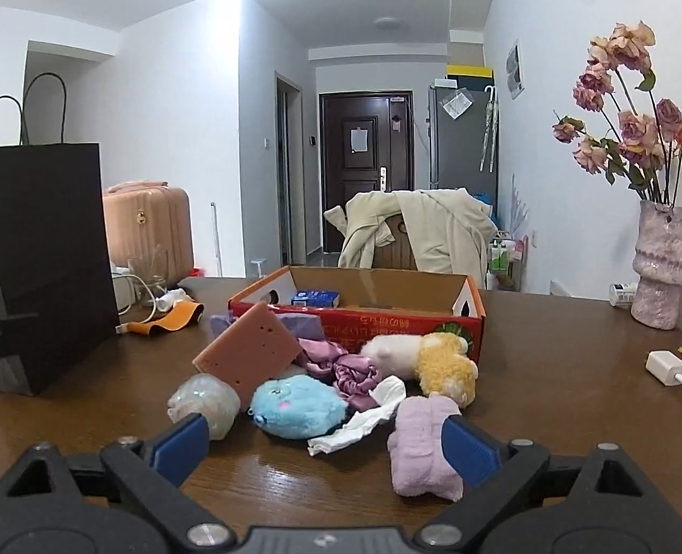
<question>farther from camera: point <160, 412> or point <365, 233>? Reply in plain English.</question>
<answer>Out of point <160, 412> and point <365, 233>, the one further from the camera is point <365, 233>.</answer>
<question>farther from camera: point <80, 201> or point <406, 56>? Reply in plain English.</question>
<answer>Out of point <80, 201> and point <406, 56>, the one further from the camera is point <406, 56>.</answer>
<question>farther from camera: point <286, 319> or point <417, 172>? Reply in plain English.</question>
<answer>Out of point <286, 319> and point <417, 172>, the one further from the camera is point <417, 172>.</answer>
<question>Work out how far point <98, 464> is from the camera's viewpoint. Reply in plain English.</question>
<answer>From the lens, point <98, 464> is about 2.8 inches away.</answer>
